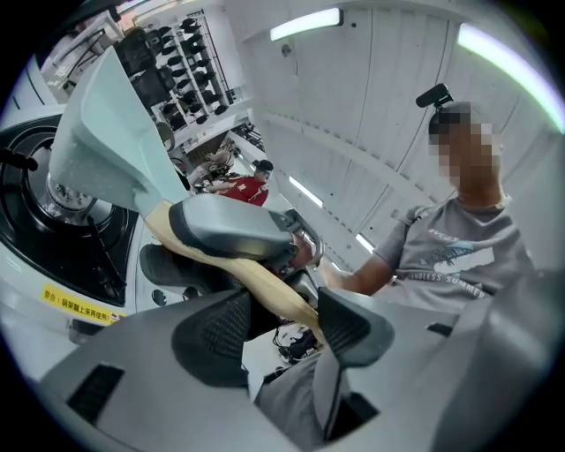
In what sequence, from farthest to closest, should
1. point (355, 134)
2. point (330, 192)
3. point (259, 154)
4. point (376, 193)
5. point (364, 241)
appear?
1. point (259, 154)
2. point (330, 192)
3. point (364, 241)
4. point (376, 193)
5. point (355, 134)

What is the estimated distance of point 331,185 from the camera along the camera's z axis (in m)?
2.83

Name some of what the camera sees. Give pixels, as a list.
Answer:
- handle [264, 283]

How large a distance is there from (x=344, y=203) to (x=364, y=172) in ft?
3.22

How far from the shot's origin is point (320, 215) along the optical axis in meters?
4.04

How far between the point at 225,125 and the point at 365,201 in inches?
211.88

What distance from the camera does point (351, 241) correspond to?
333.2cm

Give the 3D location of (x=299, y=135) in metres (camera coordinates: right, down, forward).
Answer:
(0.383, -2.012, 2.574)

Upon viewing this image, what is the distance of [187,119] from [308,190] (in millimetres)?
2879

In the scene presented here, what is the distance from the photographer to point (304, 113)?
2.03 m

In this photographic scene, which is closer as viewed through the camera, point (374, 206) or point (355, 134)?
point (355, 134)

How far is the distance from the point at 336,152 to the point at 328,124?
491mm

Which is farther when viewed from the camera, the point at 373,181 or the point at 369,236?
the point at 369,236

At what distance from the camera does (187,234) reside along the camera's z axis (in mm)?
66

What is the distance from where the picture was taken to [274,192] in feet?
16.67

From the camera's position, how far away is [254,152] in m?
5.24

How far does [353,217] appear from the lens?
9.198ft

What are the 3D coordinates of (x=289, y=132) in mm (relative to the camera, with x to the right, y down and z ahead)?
(165, -2249, 2787)
